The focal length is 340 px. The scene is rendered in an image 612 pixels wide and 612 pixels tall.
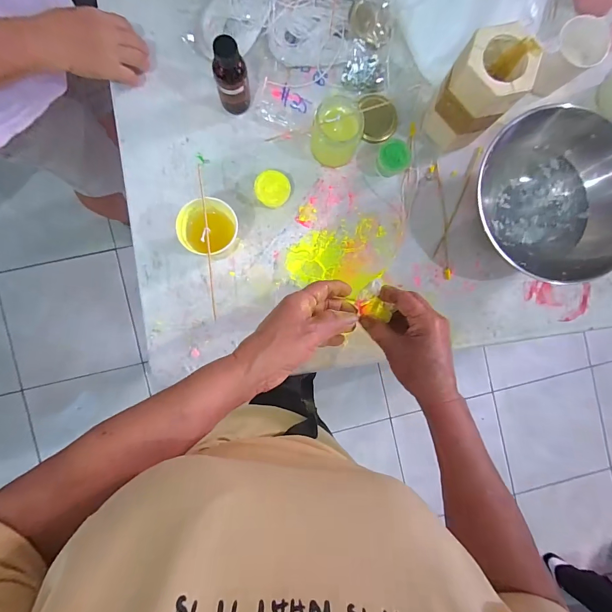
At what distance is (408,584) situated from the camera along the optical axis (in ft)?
0.653

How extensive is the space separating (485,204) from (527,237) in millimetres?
95

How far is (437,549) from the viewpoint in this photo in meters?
0.230

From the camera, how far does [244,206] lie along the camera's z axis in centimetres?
52.7

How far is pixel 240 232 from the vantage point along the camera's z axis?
0.525 m

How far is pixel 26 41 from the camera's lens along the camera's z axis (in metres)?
0.397

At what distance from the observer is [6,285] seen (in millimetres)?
1188

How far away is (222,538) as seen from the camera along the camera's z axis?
0.637 feet

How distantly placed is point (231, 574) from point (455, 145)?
595 mm

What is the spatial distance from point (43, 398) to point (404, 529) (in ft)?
4.553

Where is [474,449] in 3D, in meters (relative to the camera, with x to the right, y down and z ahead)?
(0.169, 0.143, 0.340)

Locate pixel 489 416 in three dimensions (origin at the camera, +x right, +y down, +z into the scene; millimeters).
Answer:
(685, 410, 1256)

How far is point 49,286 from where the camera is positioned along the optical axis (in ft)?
3.895

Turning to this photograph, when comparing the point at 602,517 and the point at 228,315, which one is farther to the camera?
the point at 602,517

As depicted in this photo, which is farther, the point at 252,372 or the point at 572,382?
the point at 572,382

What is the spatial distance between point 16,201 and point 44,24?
1040 mm

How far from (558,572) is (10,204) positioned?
2250 millimetres

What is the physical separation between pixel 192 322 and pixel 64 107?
396 millimetres

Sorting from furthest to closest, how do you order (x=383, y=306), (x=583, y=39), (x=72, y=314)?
1. (x=72, y=314)
2. (x=583, y=39)
3. (x=383, y=306)

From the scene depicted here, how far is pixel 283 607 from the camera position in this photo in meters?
0.173

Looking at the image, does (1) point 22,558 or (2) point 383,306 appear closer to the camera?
(1) point 22,558

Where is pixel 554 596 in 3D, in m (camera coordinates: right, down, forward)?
(0.219, 0.255, 0.295)

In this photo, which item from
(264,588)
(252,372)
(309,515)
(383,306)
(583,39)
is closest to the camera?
(264,588)
